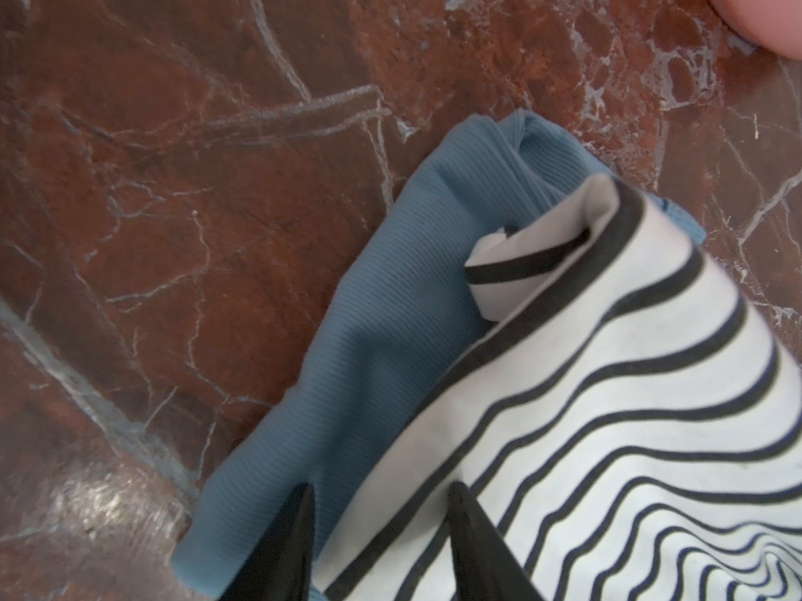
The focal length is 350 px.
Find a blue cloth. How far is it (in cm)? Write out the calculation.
Pixel: (396, 320)
Edges: (195, 589), (551, 122)
Size in pixels = sqrt((551 - 195)^2 + (589 - 122)^2) = 587 px
True size ≈ 18.1 cm
Depth = focal length * true size / size in pixels = 350 * 18.1 / 587 = 10.8 cm
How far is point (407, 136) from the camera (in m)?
0.12
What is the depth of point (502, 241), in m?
0.10
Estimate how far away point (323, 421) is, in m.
0.10
